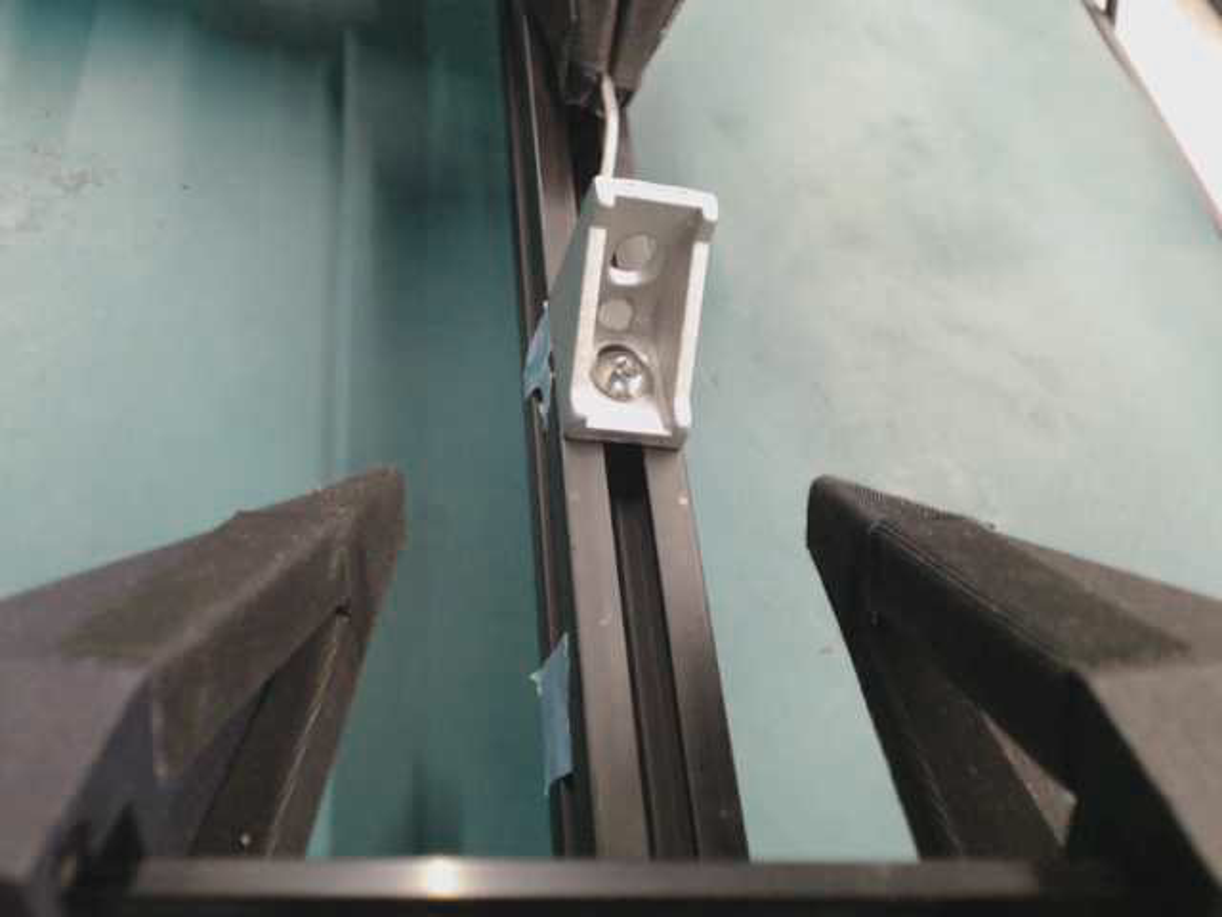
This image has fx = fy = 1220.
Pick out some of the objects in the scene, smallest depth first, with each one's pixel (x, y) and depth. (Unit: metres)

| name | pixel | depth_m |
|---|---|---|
| blue tape piece | [550, 681] | 0.167 |
| silver metal bracket | [627, 297] | 0.191 |
| blue tape piece | [537, 371] | 0.198 |

